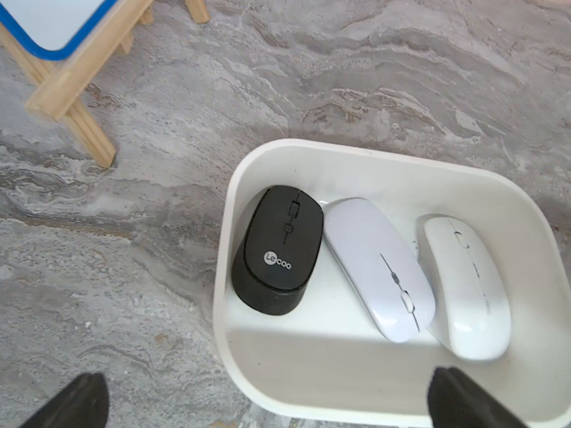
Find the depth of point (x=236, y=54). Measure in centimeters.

The distance from the camera to point (x=236, y=54) is 34.3 cm.

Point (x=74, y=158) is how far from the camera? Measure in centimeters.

The camera is separated from point (x=74, y=158) by 27.3 cm.

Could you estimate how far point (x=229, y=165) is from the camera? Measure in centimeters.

From the lens, point (x=229, y=165) is about 30.0 cm away.

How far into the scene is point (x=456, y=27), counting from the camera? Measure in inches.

The camera sees point (x=456, y=27) at a depth of 16.7 in.

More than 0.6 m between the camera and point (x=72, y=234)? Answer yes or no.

No

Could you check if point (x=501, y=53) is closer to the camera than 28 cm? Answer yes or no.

No

